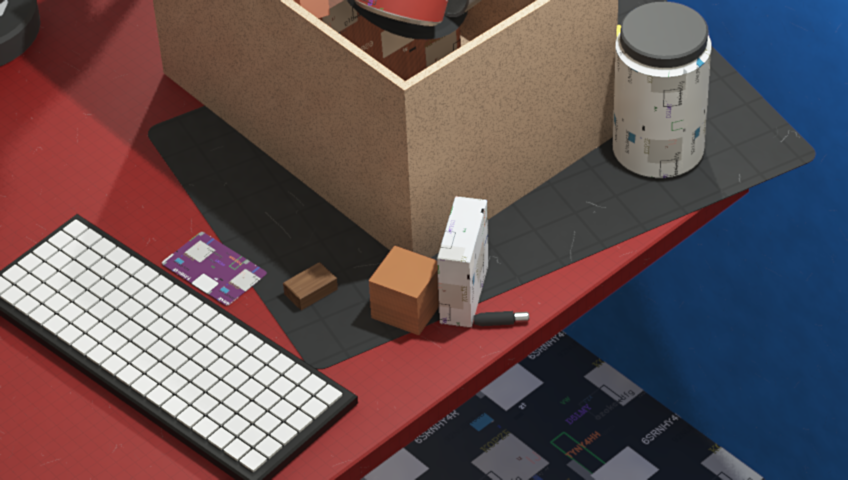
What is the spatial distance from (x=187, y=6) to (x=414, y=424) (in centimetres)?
48.8

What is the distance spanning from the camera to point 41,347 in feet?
7.02

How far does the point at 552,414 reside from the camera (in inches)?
124.82

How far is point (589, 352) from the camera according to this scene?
3246mm

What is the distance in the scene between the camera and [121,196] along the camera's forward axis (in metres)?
2.27

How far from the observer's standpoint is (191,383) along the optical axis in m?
2.08

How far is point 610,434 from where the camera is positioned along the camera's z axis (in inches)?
123.73

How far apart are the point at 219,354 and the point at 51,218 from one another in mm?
260

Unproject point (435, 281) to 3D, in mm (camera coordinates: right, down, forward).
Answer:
(10, 37, 2128)

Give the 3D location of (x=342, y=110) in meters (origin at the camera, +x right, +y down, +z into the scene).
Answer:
(-0.073, -0.117, 2.142)

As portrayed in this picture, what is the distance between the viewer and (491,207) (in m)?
2.23

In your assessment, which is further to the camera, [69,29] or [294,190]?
[69,29]

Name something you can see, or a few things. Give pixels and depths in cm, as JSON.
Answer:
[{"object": "plug", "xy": [500, 318], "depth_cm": 213.1}, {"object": "card", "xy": [214, 268], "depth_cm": 220.0}]

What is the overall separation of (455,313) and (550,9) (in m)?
0.28

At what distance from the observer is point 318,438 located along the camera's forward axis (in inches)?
80.85

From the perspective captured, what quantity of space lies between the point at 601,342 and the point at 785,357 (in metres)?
0.37

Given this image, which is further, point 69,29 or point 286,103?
point 69,29
